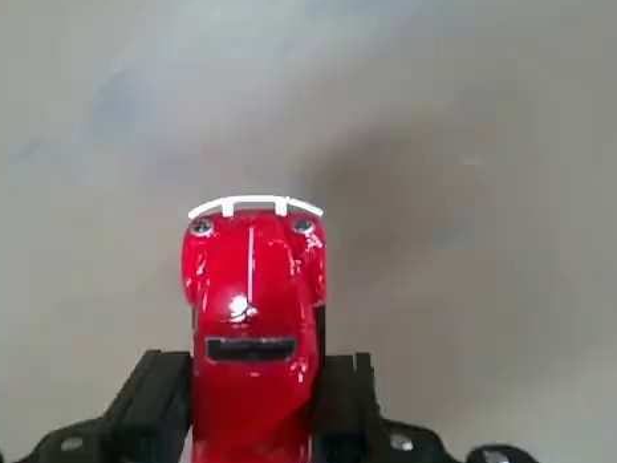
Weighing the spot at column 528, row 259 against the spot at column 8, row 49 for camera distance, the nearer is the spot at column 8, row 49.
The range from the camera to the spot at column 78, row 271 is 40.0 centimetres.
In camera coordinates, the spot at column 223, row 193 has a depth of 38.1 centimetres.
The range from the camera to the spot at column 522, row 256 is 40.0 centimetres.
